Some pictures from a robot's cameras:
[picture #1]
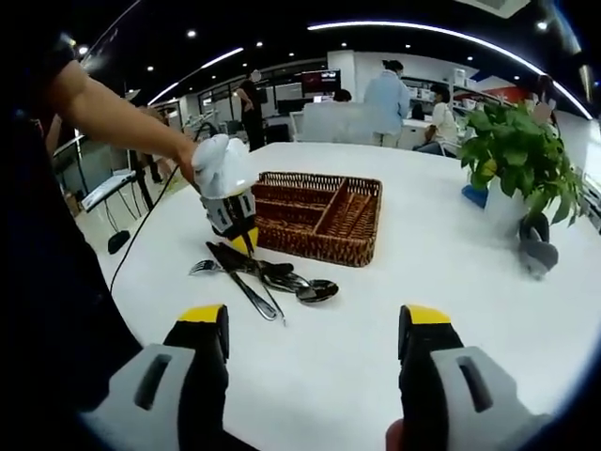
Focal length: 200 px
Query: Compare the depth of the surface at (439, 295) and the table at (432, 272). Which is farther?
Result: table at (432, 272)
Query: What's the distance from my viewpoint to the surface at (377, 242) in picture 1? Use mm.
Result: 358
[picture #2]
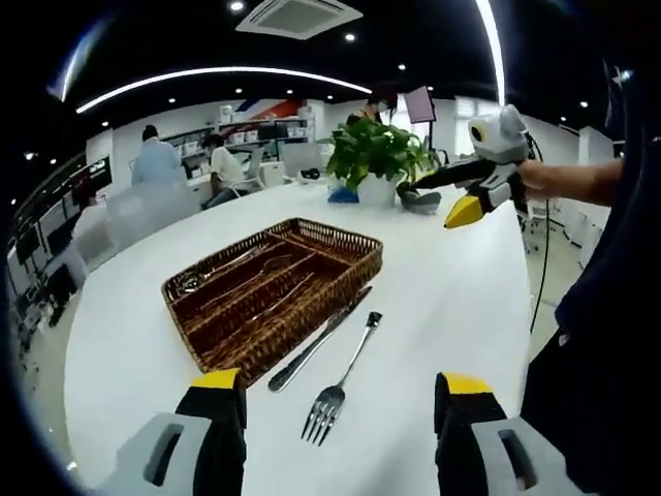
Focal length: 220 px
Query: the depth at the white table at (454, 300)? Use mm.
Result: 326
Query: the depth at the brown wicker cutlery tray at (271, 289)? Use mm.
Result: 313
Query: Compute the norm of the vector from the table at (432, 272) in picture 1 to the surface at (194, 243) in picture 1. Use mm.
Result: 477
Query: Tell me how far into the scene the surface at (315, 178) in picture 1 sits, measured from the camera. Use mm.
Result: 527
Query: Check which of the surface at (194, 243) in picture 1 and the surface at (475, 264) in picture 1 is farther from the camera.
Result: surface at (194, 243) in picture 1
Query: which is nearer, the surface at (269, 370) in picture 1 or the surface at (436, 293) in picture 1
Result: surface at (269, 370) in picture 1
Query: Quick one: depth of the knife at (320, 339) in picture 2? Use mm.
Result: 271
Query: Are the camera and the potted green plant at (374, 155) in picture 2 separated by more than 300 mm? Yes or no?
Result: yes
